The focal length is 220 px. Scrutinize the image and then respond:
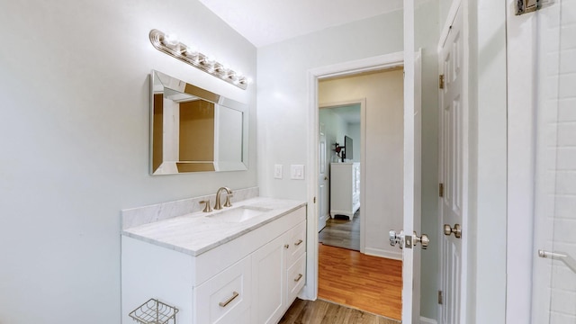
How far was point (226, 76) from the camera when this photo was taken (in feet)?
6.00

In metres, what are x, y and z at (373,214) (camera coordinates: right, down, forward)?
(1.12, 0.70, 2.93)

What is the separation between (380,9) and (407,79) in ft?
3.94

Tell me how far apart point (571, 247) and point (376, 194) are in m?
2.25

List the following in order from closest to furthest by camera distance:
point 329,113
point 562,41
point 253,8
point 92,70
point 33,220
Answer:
1. point 562,41
2. point 33,220
3. point 92,70
4. point 253,8
5. point 329,113

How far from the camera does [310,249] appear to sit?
198 cm

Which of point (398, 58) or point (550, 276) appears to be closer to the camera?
point (550, 276)

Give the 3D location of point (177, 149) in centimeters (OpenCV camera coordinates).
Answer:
(-72, -8, 144)

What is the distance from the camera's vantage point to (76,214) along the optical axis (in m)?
1.00

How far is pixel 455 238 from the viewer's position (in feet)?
3.52

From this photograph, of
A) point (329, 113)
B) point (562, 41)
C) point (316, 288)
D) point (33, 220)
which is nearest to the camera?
point (562, 41)

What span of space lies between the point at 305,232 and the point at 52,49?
6.26 feet

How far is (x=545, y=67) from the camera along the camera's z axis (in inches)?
26.5

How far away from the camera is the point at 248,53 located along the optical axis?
2119 mm

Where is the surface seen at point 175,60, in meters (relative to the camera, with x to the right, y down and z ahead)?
(-0.74, -0.66, 1.45)

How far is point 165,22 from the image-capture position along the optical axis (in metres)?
1.39

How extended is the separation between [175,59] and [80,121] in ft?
2.23

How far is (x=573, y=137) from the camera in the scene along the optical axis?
0.67m

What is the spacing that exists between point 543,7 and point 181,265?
1.55 meters

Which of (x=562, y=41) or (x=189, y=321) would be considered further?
(x=189, y=321)

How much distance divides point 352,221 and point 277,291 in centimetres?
316

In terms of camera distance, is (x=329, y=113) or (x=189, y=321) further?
(x=329, y=113)

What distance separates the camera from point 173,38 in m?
1.39
